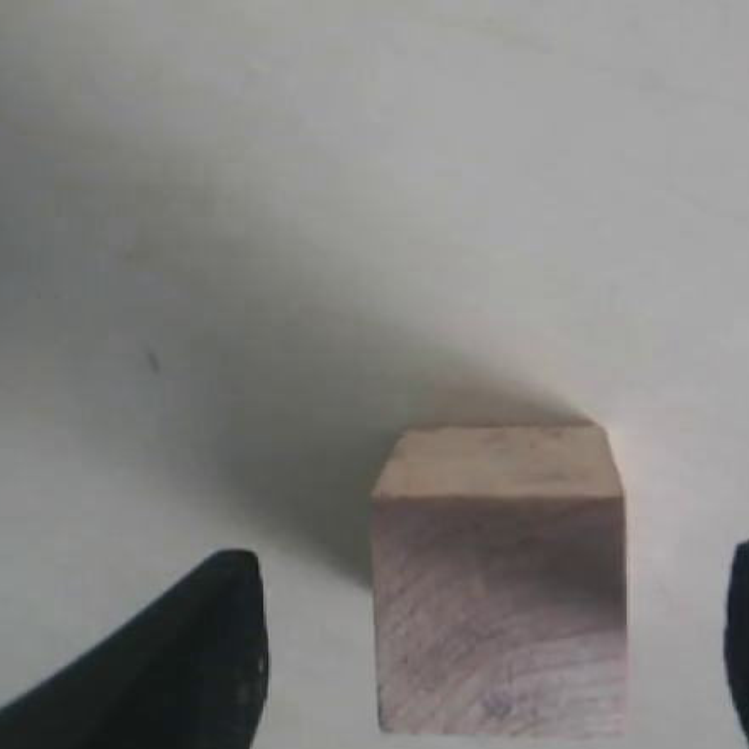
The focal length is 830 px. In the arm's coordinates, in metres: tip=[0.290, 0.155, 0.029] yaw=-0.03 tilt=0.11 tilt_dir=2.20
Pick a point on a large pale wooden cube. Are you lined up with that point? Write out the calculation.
Large pale wooden cube: at (498, 522)
Where the gripper would land: (498, 592)
Gap right in the image: about 0.000 m
Gap up in the image: about 0.011 m
Image right, in the arm's axes = (cos(yaw), sin(yaw)) = (cos(-0.03), sin(-0.03)) = (1.000, -0.030)
Image up, in the arm's axes = (-sin(yaw), cos(yaw)) = (0.030, 1.000)
Move = gap right * image right + gap up * image up = 0.000 * (1.000, -0.030) + 0.011 * (0.030, 1.000) = (0.000, 0.011) m
New position = tip + move = (0.290, 0.155) + (0.000, 0.011) = (0.290, 0.166) m
Distance to move = sqrt(0.000^2 + 0.011^2) = 0.011 m
Lined up (within 0.02 m)? 0.011 < 0.02, so yes
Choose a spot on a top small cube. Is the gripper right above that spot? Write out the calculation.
Top small cube: at (464, 462)
Where the gripper would land: (498, 592)
Gap right in the image: about -0.006 m
Gap up in the image: about 0.013 m
Image right, in the arm's axes = (cos(yaw), sin(yaw)) = (cos(-0.03), sin(-0.03)) = (1.000, -0.030)
Image up, in the arm's axes = (-sin(yaw), cos(yaw)) = (0.030, 1.000)
Move = gap right * image right + gap up * image up = -0.006 * (1.000, -0.030) + 0.013 * (0.030, 1.000) = (-0.006, 0.013) m
New position = tip + move = (0.290, 0.155) + (-0.006, 0.013) = (0.284, 0.168) m
Distance to move = sqrt((-0.006)^2 + 0.013^2) = 0.014 m
Lined up (within 0.02 m)? 0.014 < 0.02, so yes
